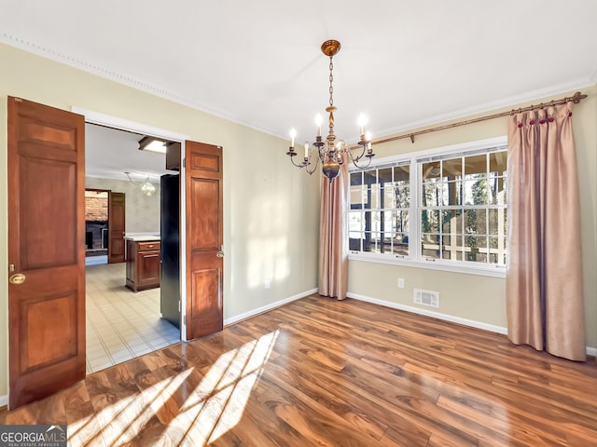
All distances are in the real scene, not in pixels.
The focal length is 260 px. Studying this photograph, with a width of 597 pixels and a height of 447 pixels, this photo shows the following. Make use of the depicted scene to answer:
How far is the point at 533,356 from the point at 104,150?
684cm

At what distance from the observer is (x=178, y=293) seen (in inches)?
124

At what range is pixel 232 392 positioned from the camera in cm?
203

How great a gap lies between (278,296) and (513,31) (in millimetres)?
3799

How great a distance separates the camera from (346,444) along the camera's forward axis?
5.12 feet

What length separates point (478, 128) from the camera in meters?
3.17

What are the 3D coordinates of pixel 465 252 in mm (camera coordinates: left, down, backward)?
(-2167, 380, -3367)

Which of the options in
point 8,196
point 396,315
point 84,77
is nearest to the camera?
point 8,196

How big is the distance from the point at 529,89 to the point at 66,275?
4.65 m

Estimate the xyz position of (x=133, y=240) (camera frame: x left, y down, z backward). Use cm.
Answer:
(294, 31, -464)

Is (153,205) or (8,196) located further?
(153,205)

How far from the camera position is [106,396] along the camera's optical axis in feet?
6.52

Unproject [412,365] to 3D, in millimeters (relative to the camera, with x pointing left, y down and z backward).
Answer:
(-1055, 1314, -2402)

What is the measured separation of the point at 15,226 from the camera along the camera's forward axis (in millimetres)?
1816

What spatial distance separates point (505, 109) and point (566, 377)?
8.98 ft

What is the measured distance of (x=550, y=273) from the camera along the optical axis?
2590 millimetres

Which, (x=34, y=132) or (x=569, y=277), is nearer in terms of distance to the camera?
(x=34, y=132)

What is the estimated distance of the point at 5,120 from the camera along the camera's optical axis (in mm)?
1878

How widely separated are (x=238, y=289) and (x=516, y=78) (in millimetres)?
3803

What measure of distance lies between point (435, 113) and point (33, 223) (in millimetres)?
4162

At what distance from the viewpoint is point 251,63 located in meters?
2.24

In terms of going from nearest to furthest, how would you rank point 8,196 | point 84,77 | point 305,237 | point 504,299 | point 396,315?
1. point 8,196
2. point 84,77
3. point 504,299
4. point 396,315
5. point 305,237
